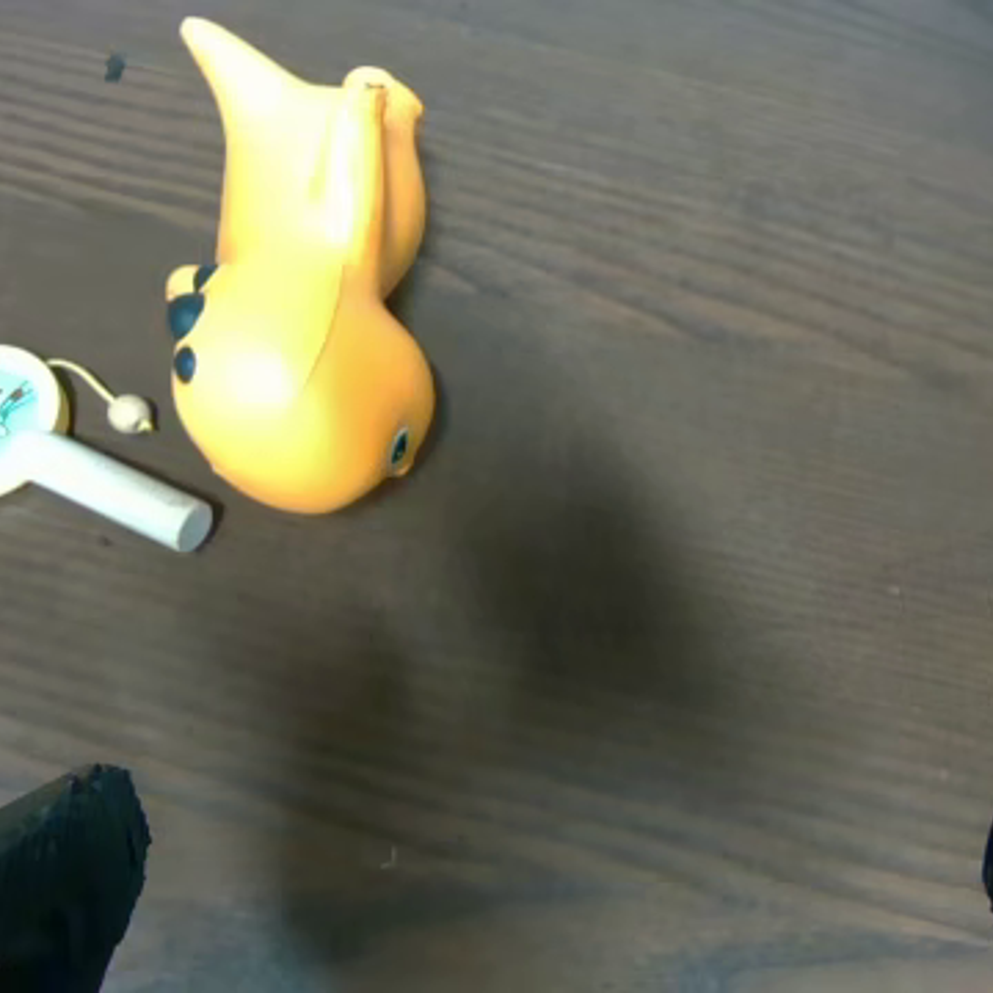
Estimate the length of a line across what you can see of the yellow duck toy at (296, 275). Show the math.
Real size: about 12.3 cm
Endpoints: (287, 74), (308, 512)
Size in pixels = sqrt((308 - 287)^2 + (512 - 74)^2) = 439 px
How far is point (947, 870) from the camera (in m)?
0.24
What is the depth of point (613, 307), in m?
0.32
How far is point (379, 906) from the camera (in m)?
0.22
